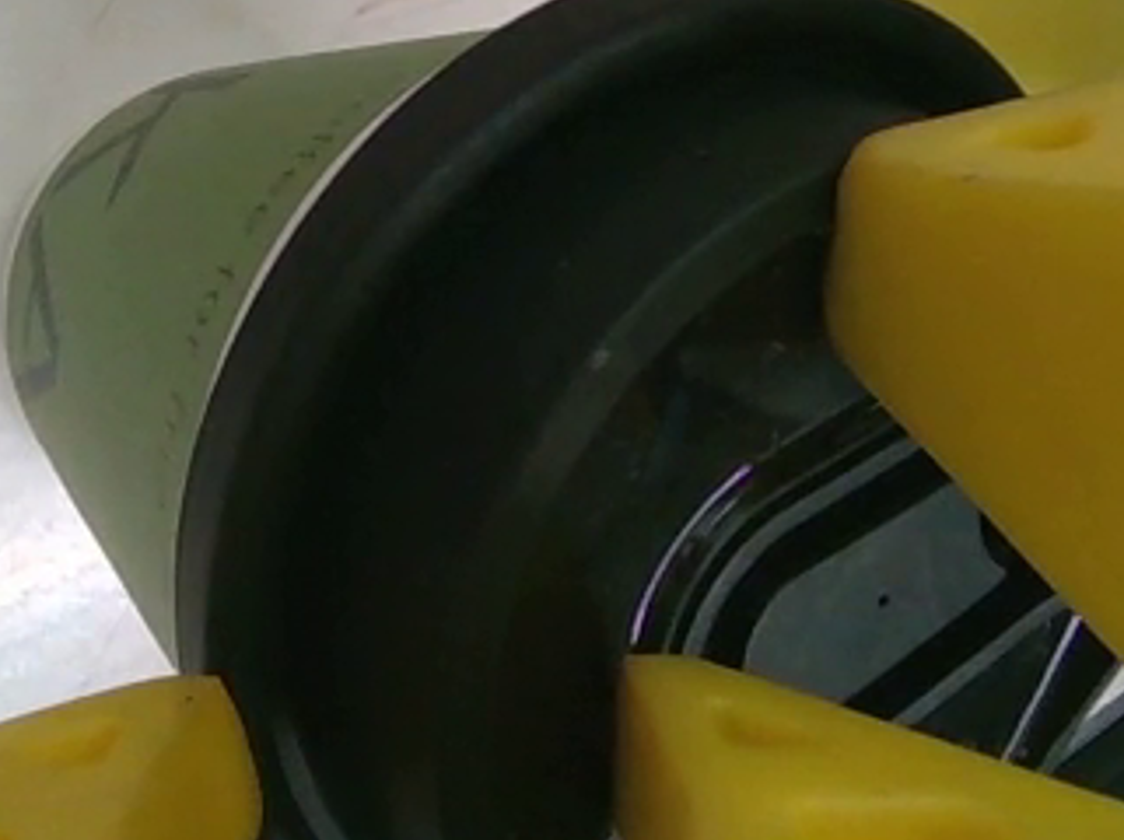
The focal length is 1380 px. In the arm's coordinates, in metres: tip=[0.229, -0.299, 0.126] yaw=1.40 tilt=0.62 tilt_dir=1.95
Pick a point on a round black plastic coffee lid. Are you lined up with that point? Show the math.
Round black plastic coffee lid: at (730, 61)
Going straight down, the gripper lands at: (399, 730)
Error right in the picture ≈ 0.028 m
Error up in the picture ≈ 0.044 m
Picture right, in the arm's axes = (cos(yaw), sin(yaw)) = (cos(1.40), sin(1.40)) = (0.170, 0.985)
Picture up, in the arm's axes = (-sin(yaw), cos(yaw)) = (-0.985, 0.170)
Move = error right · picture right + error up · picture up = 0.028 · (0.170, 0.985) + 0.044 · (-0.985, 0.170) = (-0.039, 0.035) m
Goal = tip + move = (0.229, -0.299) + (-0.039, 0.035) = (0.190, -0.264) m
Length of the move = √((-0.039)² + 0.035²) = 0.052 m
Lined up (within 0.02 m)? 0.052 ≥ 0.02, so no
